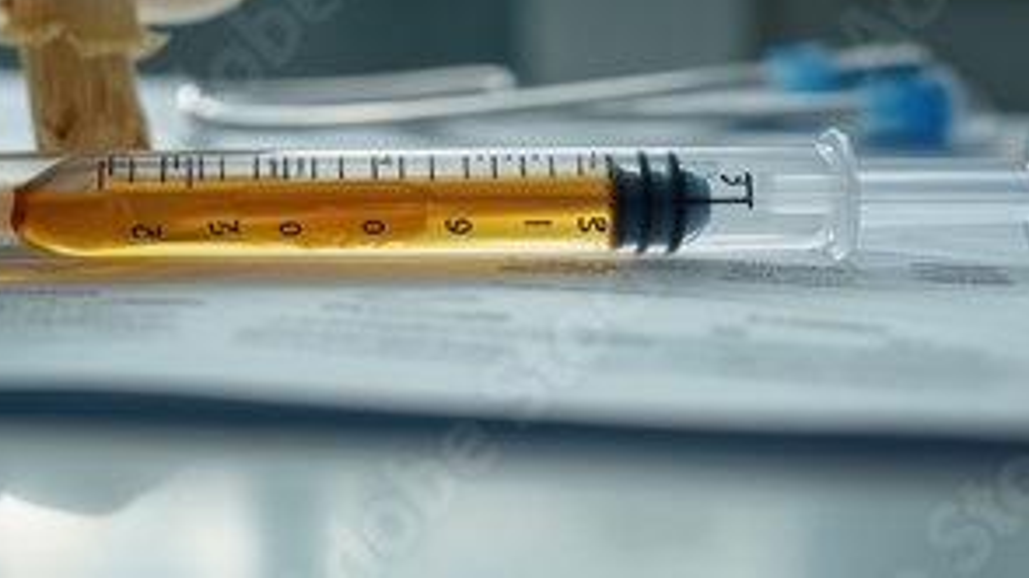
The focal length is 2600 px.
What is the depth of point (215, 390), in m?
0.228
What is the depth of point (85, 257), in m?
0.285
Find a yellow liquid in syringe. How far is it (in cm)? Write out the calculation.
Pixel: (316, 208)
Edges: (15, 208), (610, 208)
Size in pixels = 610 - 15 = 595 px
Physical size ≈ 6.5 cm
Distance = focal length × physical size / size in pixels = 2600 × 6.5 / 595 = 28.4 cm
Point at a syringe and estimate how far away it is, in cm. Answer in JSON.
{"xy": [379, 204], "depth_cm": 28.5}
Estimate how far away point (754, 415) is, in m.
0.221
